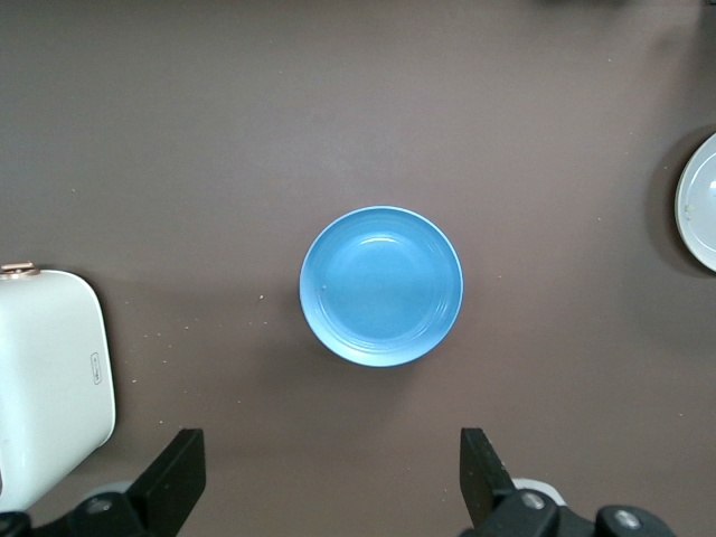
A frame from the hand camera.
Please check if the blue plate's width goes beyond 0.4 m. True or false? false
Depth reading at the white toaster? 0.438 m
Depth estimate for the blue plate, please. 0.543 m
